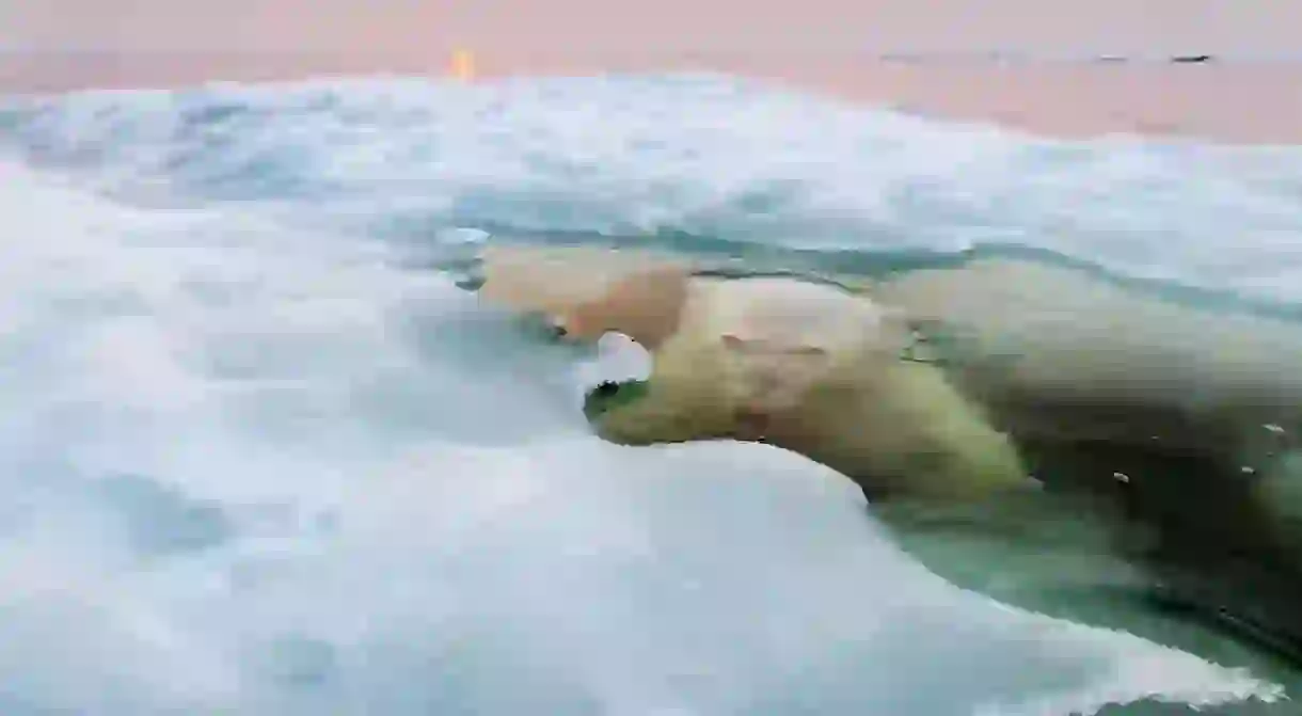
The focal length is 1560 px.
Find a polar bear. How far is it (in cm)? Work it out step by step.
Location: (769, 372)
Edge pixels: (485, 271), (1028, 478)
Size in the image = √((1028 − 485)² + (478 − 271)²) = 581 px
Physical size ≈ 95.0 cm
Depth = focal length × physical size / size in the image = 1560 × 95.0 / 581 = 255.1 cm
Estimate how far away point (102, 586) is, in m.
1.947
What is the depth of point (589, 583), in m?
1.965
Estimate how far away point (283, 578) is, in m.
1.959
